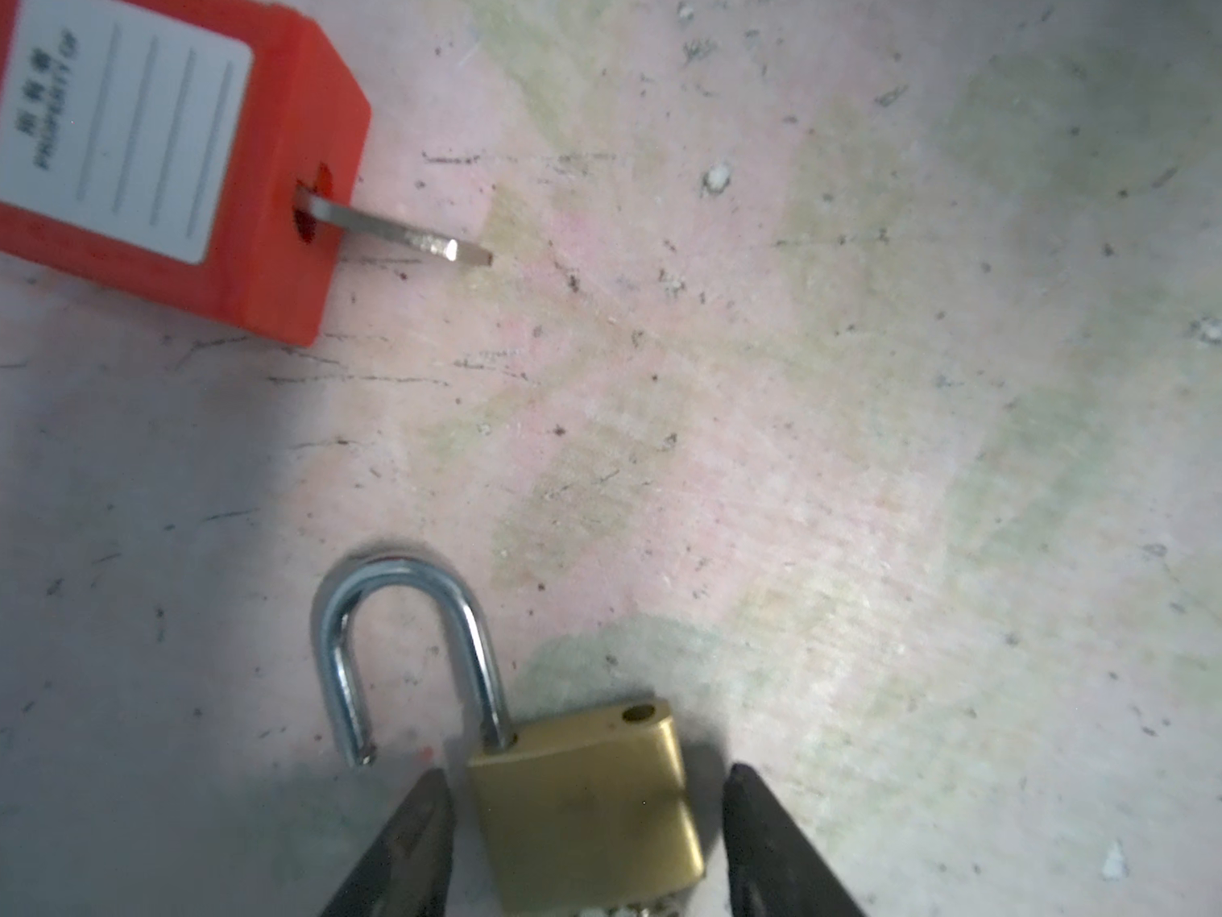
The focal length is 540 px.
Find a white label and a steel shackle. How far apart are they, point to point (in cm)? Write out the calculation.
White label: at (126, 85), depth ≈ 7.0 cm
Steel shackle: at (373, 572), depth ≈ 9.4 cm
Gap in the image plane ≈ 6.7 cm
Depth gap = 9.4 - 7.0 = 2.4 cm
Distance = sqrt(gap in the image plane^2 + depth gap^2) = sqrt(6.7^2 + 2.4^2) = 7.1 cm
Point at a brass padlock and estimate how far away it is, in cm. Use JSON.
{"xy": [582, 777], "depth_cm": 8.9}
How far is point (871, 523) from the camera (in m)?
0.095
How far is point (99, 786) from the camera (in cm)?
9.7
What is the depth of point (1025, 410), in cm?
9.4
